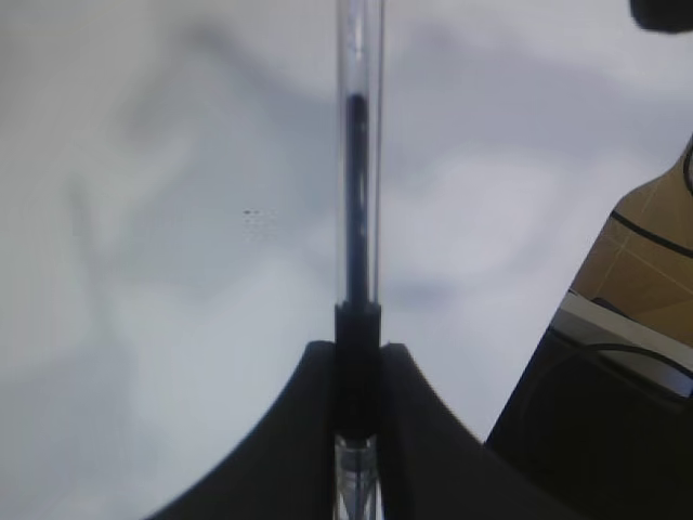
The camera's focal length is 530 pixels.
**Question:** please estimate depth for the surface at (222, 340)
**Answer:** About 32.9 cm

**Question:** How far into the scene is the surface at (259, 125), counting from the camera?
**Answer:** About 34.2 cm

**Question:** Which has more distance from the camera: the surface at (243, 345) or the surface at (261, 426)?
**Answer:** The surface at (243, 345)

**Question:** Which one is less deep in the scene, the surface at (10, 490) or the surface at (676, 265)?
**Answer:** The surface at (10, 490)

